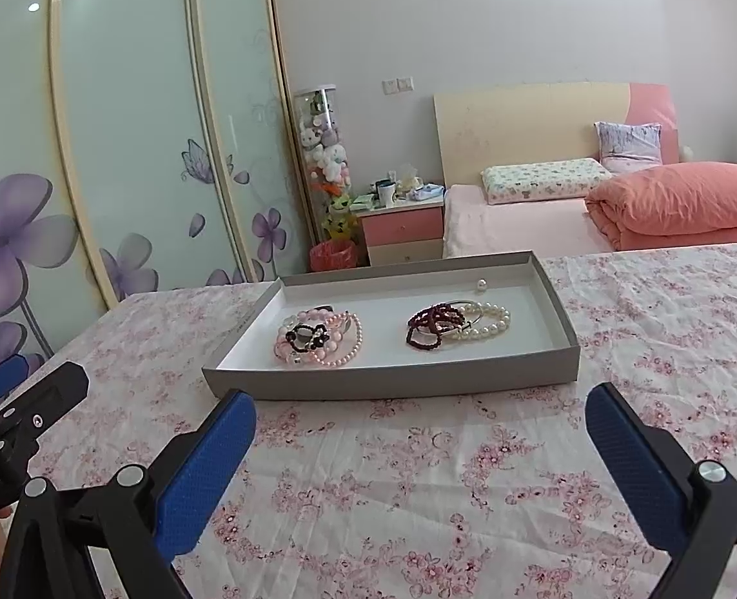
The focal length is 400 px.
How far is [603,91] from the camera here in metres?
1.754

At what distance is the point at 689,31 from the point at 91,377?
3091mm

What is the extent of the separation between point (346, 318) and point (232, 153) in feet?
5.174

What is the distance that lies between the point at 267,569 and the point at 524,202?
1836 millimetres

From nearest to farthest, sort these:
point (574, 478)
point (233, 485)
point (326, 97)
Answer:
point (574, 478)
point (233, 485)
point (326, 97)

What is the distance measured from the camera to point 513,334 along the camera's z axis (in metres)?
0.355

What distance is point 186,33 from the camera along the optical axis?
4.242 ft

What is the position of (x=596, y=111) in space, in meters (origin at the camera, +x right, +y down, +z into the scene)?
(1.272, -1.072, 1.809)

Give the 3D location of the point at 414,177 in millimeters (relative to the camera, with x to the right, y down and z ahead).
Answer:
(253, -695, 2189)

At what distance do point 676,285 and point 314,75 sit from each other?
233.5 cm

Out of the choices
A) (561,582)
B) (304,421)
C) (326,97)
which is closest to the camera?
(561,582)

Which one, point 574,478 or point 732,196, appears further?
point 732,196

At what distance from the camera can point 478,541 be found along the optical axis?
0.186 m

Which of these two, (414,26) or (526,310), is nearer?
(526,310)

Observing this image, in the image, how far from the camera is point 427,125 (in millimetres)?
2147

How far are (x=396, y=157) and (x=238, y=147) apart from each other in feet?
3.171

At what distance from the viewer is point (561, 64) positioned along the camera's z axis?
5.890 feet

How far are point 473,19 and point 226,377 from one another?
231.0 centimetres

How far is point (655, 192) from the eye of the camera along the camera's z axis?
96.2 centimetres

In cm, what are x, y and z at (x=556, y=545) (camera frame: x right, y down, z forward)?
(9.6, 13.6, 16.8)

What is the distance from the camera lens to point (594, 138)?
1.872 metres

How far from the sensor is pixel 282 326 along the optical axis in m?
0.433
